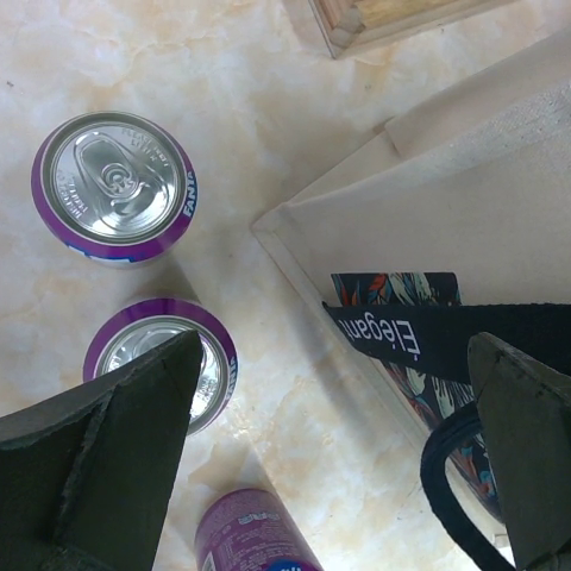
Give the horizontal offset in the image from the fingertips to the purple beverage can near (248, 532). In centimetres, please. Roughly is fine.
My estimate is 5 cm left.
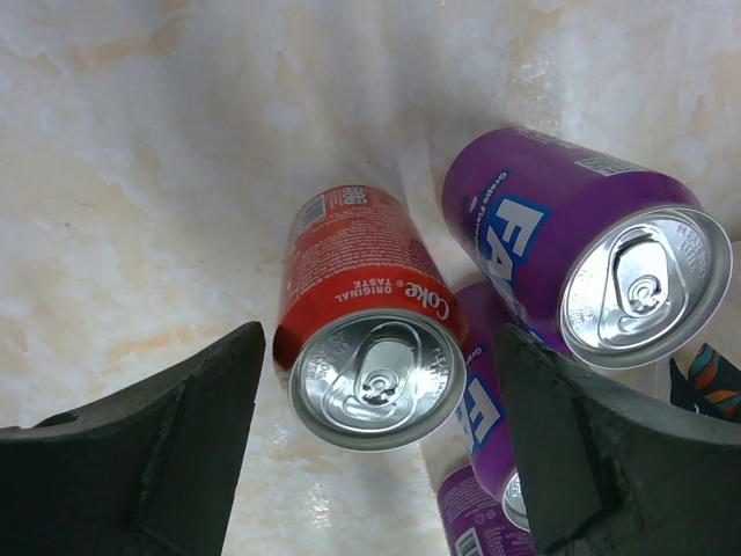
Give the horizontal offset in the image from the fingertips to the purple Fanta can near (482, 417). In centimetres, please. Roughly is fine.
My estimate is 4 cm right.
